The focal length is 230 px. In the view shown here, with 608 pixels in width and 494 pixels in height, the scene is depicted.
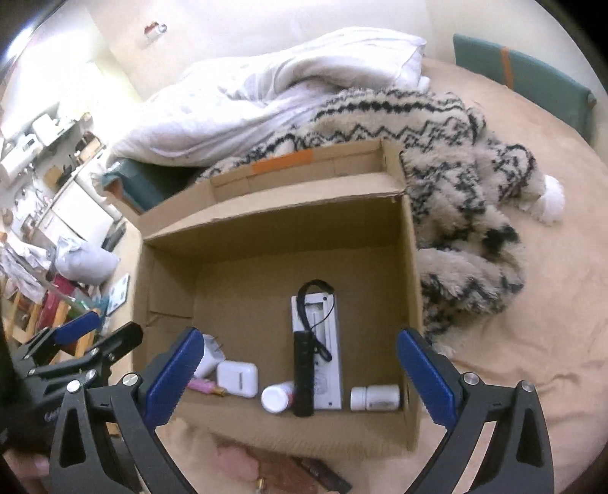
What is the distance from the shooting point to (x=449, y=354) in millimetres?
187

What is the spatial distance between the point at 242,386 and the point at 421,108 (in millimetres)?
481

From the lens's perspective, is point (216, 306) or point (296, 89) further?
point (296, 89)

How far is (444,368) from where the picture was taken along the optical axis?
0.231ft

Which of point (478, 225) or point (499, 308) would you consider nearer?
point (499, 308)

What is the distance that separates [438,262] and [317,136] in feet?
0.94

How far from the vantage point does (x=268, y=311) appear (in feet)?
0.88

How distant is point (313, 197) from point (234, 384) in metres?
0.22

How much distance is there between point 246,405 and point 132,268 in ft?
5.43

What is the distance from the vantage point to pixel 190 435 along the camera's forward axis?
0.733 ft

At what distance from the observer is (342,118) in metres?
0.33

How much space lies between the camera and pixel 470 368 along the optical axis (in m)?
0.18

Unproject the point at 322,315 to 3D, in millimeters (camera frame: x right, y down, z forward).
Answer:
(19, 51, 228)

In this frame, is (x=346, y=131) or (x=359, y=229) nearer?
(x=359, y=229)

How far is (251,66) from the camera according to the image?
0.78 meters

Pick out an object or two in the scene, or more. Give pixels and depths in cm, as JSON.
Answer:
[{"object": "white remote", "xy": [326, 342], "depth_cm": 21.7}, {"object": "black remote", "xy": [304, 372], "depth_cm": 20.3}, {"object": "shaggy striped blanket", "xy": [456, 182], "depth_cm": 21.9}]

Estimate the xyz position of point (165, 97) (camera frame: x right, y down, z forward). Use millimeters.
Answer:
(-467, -566, 543)

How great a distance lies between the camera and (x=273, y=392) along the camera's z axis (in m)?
0.20
